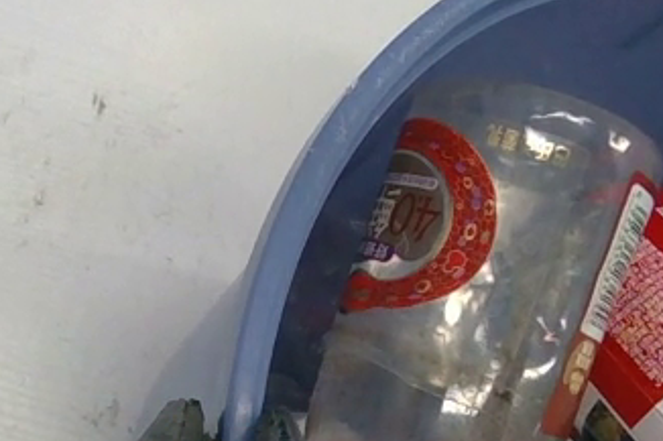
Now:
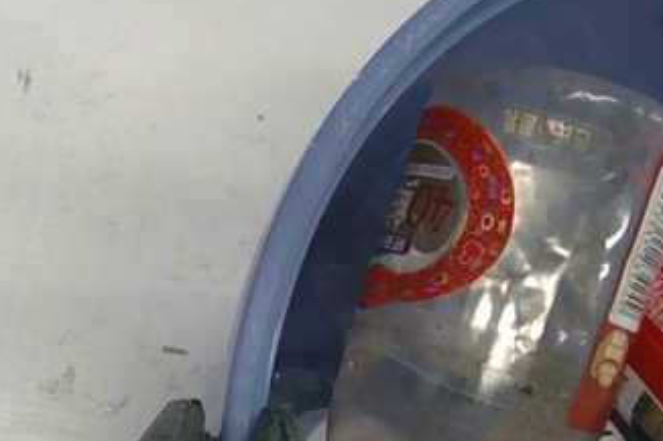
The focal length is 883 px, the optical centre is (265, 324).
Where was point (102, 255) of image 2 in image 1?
[157, 290]
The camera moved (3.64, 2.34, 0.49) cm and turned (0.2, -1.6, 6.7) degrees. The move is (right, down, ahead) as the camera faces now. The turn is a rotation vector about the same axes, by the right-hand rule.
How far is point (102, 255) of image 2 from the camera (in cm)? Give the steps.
Same point in image 1: (157, 290)
Lens distortion: small
Corrected for the turn = (157, 290) rotated by (-0.2, 1.6, -6.7) degrees = (179, 305)
Parallax in x = 179 − 102 = 77 px
Pixels from centre = 179 − 265 = -86 px
Depth = (focal length × move right − pixels from centre × move ahead) ÷ parallax = (883 × 3.64 − (-86) × 0.49) ÷ 77 = (3214.12 − (-42.14)) ÷ 77 = 3256.26 ÷ 77 = 42.3 cm
